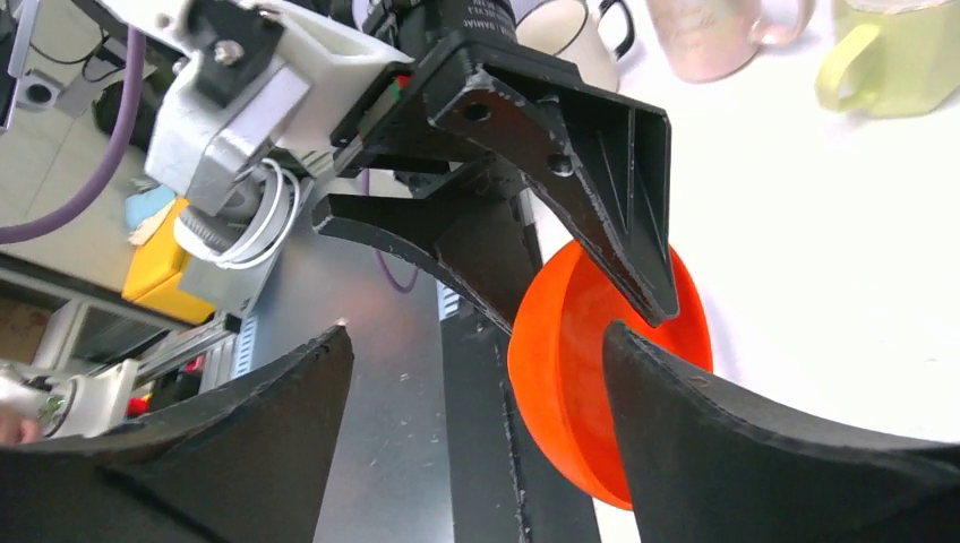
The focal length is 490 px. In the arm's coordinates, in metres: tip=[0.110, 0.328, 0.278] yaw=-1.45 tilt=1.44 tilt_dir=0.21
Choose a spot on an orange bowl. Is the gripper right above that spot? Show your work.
Orange bowl: at (551, 396)
Spot straight below the gripper: (539, 372)
Error right in the picture: about 0.004 m
Error up in the picture: about -0.010 m
Picture right, in the arm's axes = (cos(yaw), sin(yaw)) = (cos(-1.45), sin(-1.45)) = (0.121, -0.993)
Picture up, in the arm's axes = (-sin(yaw), cos(yaw)) = (0.993, 0.121)
Move = error right * picture right + error up * picture up = 0.004 * (0.121, -0.993) + (-0.010) * (0.993, 0.121) = (-0.009, -0.005) m
Target = tip + move = (0.110, 0.328) + (-0.009, -0.005) = (0.101, 0.323) m
Distance to move = sqrt((-0.009)^2 + (-0.005)^2) = 0.010 m
Lined up (within 0.02 m)? 0.010 < 0.02, so yes
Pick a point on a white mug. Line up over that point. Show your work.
White mug: at (558, 28)
Spot straight below the gripper: (539, 372)
Error right in the picture: about -0.015 m, ignoring height (the point only appears right of the landing spot because of the viewpoint)
Error up in the picture: about 0.379 m
Picture right, in the arm's axes = (cos(yaw), sin(yaw)) = (cos(-1.45), sin(-1.45)) = (0.121, -0.993)
Picture up, in the arm's axes = (-sin(yaw), cos(yaw)) = (0.993, 0.121)
Move = error right * picture right + error up * picture up = -0.015 * (0.121, -0.993) + 0.379 * (0.993, 0.121) = (0.375, 0.061) m
Target = tip + move = (0.110, 0.328) + (0.375, 0.061) = (0.485, 0.389) m
Distance to move = sqrt(0.375^2 + 0.061^2) = 0.380 m
Already lined up (within 0.02 m)? 0.380 >= 0.02, so no
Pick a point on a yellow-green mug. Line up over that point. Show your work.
Yellow-green mug: at (888, 76)
Spot straight below the gripper: (539, 372)
Error right in the picture: about 0.186 m
Error up in the picture: about 0.212 m
Picture right, in the arm's axes = (cos(yaw), sin(yaw)) = (cos(-1.45), sin(-1.45)) = (0.121, -0.993)
Picture up, in the arm's axes = (-sin(yaw), cos(yaw)) = (0.993, 0.121)
Move = error right * picture right + error up * picture up = 0.186 * (0.121, -0.993) + 0.212 * (0.993, 0.121) = (0.233, -0.159) m
Target = tip + move = (0.110, 0.328) + (0.233, -0.159) = (0.343, 0.169) m
Distance to move = sqrt(0.233^2 + (-0.159)^2) = 0.282 m
Already lined up (within 0.02 m)? 0.282 >= 0.02, so no
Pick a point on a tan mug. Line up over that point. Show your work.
Tan mug: at (714, 33)
Spot straight below the gripper: (539, 372)
Error right in the picture: about 0.106 m
Error up in the picture: about 0.322 m
Picture right, in the arm's axes = (cos(yaw), sin(yaw)) = (cos(-1.45), sin(-1.45)) = (0.121, -0.993)
Picture up, in the arm's axes = (-sin(yaw), cos(yaw)) = (0.993, 0.121)
Move = error right * picture right + error up * picture up = 0.106 * (0.121, -0.993) + 0.322 * (0.993, 0.121) = (0.333, -0.066) m
Target = tip + move = (0.110, 0.328) + (0.333, -0.066) = (0.443, 0.262) m
Distance to move = sqrt(0.333^2 + (-0.066)^2) = 0.339 m
Already lined up (within 0.02 m)? 0.339 >= 0.02, so no
